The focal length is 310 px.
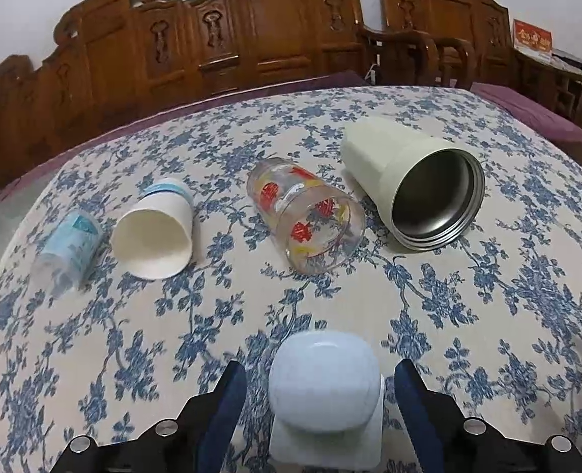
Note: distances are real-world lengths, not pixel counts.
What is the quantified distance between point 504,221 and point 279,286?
233mm

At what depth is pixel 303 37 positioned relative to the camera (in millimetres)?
1096

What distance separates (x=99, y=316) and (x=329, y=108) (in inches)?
18.86

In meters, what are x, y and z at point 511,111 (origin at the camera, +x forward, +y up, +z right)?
(0.785, 0.452, 0.699)

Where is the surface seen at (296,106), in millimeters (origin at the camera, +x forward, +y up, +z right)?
(555, 247, 6)

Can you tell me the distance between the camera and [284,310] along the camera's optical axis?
21.7 cm

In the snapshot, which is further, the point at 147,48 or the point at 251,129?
the point at 147,48

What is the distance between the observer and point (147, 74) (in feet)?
3.550

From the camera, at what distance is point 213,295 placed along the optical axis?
0.236 meters

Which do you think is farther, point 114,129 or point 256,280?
point 114,129

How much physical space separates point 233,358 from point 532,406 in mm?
203

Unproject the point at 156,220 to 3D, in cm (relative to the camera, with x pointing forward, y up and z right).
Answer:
(23.2, 1.6, -10.6)

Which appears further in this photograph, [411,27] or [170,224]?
[411,27]

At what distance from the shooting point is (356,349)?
12.3cm

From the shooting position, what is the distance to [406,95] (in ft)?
1.913

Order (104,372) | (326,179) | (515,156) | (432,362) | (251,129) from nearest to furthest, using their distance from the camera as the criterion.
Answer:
(432,362) → (104,372) → (326,179) → (515,156) → (251,129)

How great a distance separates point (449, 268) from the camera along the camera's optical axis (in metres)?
0.225

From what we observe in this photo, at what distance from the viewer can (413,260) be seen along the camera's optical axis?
0.237 meters

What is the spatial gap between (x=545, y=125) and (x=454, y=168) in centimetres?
95.1

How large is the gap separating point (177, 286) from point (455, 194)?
0.830ft

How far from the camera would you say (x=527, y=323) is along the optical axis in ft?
0.581

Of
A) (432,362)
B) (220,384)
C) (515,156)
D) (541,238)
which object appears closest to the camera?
(220,384)

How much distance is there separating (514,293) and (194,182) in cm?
35.9
